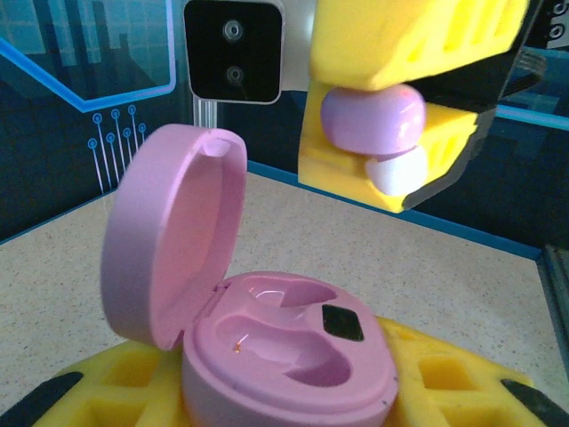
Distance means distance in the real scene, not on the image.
Pixel 84,83 and pixel 13,254 sit about 277 mm from each other.
Pixel 13,254 lies at roughly 456 mm from the camera.
Behind pixel 447,351, at a greater camera distance, sits pixel 84,83, by 471 mm.
